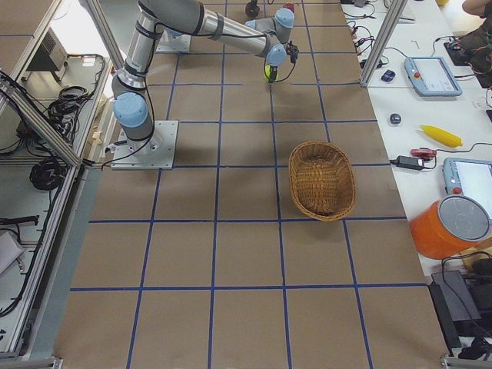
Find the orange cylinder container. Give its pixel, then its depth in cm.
(450, 225), 91.1 cm
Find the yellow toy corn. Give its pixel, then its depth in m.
(447, 139), 1.297 m
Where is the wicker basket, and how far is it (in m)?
(322, 176), 1.133 m
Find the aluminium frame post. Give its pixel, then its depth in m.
(394, 15), 1.099 m
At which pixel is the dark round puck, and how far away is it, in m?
(394, 118), 1.383 m
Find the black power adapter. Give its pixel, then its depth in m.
(407, 161), 1.258 m
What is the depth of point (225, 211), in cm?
108.2
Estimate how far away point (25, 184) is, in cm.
188.2
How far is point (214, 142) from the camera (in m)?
1.242
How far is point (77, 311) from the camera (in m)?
0.911
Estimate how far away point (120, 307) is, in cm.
91.8
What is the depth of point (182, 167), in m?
1.183
